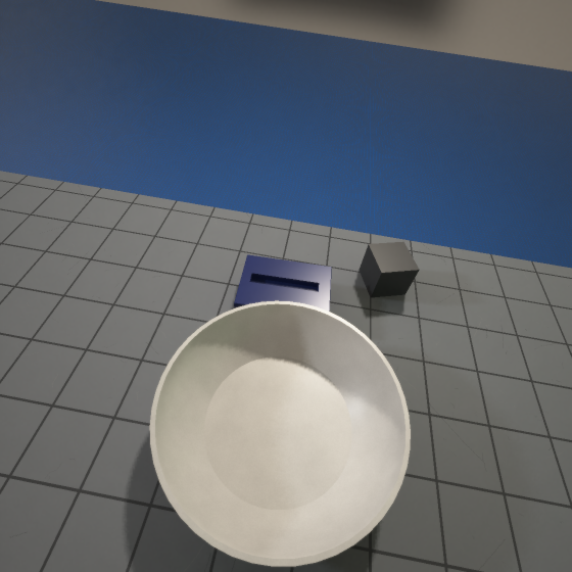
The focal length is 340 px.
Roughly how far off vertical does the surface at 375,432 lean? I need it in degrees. 40 deg
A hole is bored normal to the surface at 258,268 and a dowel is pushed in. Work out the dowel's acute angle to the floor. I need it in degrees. 89 deg
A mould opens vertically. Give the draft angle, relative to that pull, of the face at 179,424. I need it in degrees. 38 deg
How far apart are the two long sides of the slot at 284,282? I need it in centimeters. 1.0 centimeters
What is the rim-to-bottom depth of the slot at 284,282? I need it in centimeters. 0.6 centimeters
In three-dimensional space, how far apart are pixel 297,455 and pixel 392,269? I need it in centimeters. 16.5 centimeters
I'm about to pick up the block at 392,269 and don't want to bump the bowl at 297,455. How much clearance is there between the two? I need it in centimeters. 6.9 centimeters
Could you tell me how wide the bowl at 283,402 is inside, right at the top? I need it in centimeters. 14.4 centimeters
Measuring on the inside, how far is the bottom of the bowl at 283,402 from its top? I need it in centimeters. 3.6 centimeters
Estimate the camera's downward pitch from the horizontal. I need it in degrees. 50 deg
